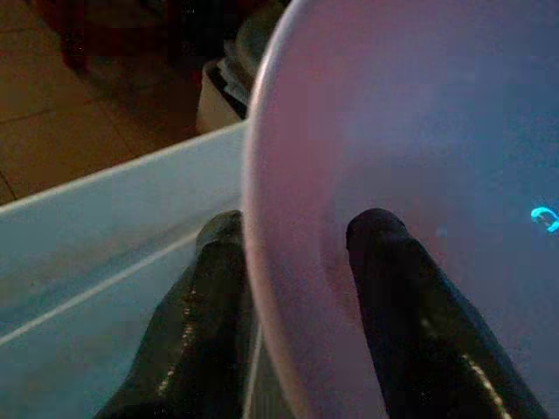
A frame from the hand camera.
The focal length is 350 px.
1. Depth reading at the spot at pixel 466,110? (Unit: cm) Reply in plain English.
Depth: 11.8 centimeters.
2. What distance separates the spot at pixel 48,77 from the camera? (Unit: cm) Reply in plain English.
The camera is 85.5 centimeters from the spot at pixel 48,77.
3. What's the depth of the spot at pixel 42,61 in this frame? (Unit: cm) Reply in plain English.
Somewhere near 86.7 centimeters.
